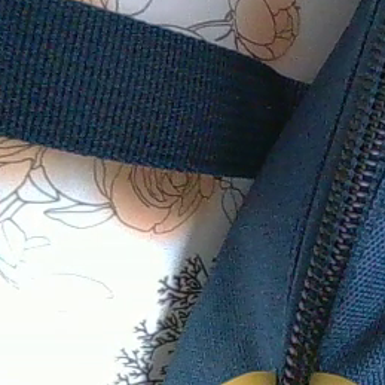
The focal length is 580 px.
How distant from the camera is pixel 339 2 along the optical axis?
13.5cm

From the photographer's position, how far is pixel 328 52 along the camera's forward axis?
0.453 ft

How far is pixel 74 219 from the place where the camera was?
11.4cm

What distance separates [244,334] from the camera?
113 mm

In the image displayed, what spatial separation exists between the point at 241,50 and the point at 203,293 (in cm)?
5.5

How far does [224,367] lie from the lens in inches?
4.61

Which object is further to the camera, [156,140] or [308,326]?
[156,140]

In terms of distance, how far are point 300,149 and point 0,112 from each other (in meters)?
0.057

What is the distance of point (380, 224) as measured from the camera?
0.104m

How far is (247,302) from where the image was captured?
115 mm

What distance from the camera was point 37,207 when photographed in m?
0.109

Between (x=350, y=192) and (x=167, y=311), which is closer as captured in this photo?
(x=350, y=192)

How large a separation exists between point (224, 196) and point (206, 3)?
0.043m

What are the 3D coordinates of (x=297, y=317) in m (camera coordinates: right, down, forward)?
(0.015, 0.018, 0.083)

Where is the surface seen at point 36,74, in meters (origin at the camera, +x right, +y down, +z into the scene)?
(-0.025, -0.019, 0.099)

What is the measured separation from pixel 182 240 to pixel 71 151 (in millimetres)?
35

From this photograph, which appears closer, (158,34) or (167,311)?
(158,34)
